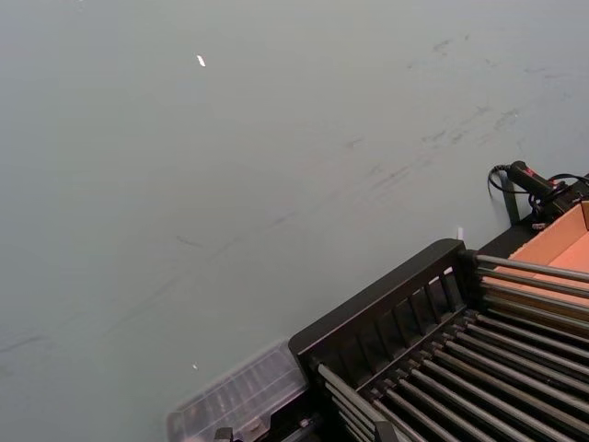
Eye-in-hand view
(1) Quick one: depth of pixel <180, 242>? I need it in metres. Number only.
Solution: 0.39
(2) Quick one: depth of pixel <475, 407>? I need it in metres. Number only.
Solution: 0.31
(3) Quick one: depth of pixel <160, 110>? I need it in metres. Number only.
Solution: 0.35
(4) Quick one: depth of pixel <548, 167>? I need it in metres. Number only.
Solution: 0.60
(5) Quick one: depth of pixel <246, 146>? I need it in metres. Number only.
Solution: 0.39
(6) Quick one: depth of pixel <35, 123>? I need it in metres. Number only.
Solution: 0.32
